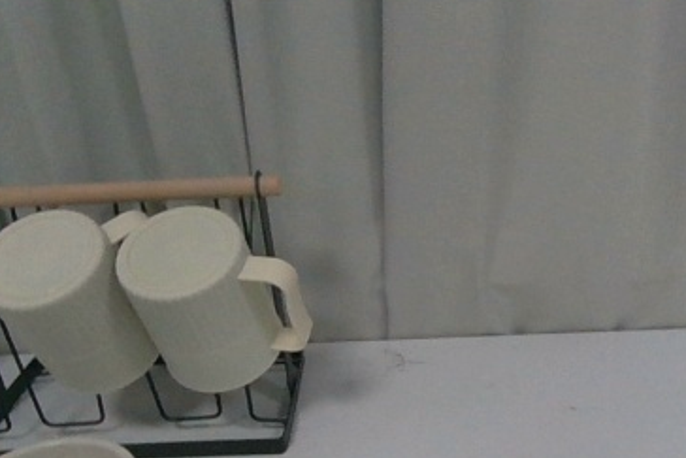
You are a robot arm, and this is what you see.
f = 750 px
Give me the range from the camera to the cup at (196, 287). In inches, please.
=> around 16.4 in
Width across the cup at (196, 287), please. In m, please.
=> around 0.086 m
